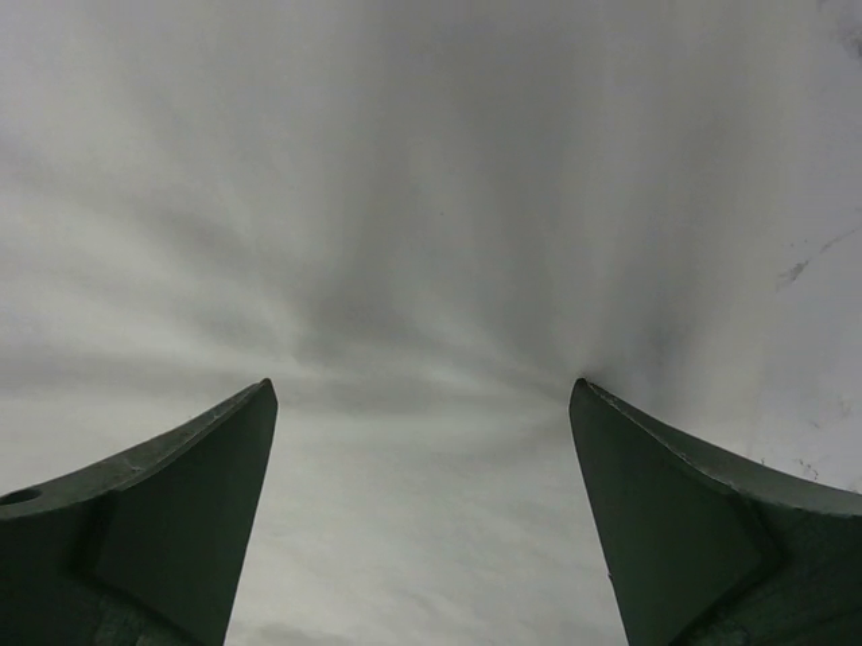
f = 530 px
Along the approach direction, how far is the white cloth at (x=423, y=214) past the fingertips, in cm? 2.9
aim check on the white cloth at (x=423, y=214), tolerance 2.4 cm no
